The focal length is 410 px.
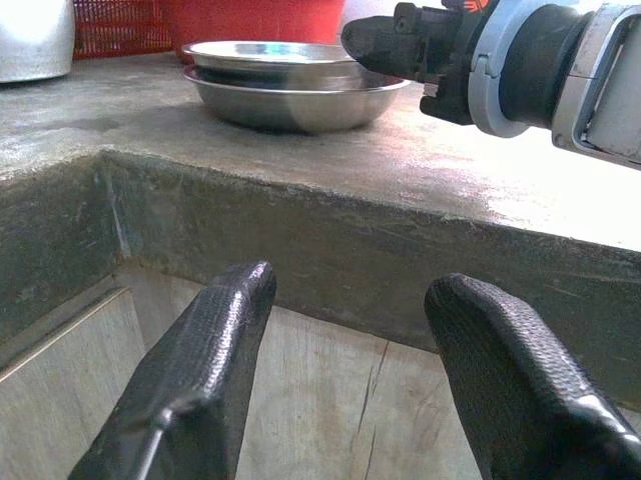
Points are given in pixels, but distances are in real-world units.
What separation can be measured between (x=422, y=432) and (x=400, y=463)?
4.6 cm

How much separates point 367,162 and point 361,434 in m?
0.205

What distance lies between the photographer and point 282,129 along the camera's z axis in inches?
10.62

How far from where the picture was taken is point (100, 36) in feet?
1.875

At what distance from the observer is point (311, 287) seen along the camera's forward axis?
0.217 metres

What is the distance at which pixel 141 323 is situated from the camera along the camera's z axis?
0.945 ft

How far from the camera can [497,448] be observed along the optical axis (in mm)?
68

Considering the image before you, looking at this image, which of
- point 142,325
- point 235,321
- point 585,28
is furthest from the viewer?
point 142,325

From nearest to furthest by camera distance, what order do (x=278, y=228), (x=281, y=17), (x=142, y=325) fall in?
(x=278, y=228) < (x=142, y=325) < (x=281, y=17)

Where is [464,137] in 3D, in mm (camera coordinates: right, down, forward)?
(100, -73, 285)

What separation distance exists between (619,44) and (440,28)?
8.0 cm

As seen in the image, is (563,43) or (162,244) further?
(162,244)

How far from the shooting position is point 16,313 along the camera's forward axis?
202 mm

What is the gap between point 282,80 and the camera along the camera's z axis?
24.9cm

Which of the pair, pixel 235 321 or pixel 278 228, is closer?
pixel 235 321

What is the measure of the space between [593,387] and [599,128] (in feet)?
0.429

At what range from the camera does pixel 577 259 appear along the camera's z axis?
157 mm

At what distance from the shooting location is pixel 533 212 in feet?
0.573

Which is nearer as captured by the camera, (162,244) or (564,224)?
(564,224)

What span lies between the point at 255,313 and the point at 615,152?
0.149m

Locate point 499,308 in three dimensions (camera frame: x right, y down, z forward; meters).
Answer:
(0.033, 0.013, 0.076)

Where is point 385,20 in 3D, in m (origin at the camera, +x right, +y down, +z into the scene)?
(0.035, -0.120, 0.220)

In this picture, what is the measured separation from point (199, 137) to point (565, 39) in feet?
0.643
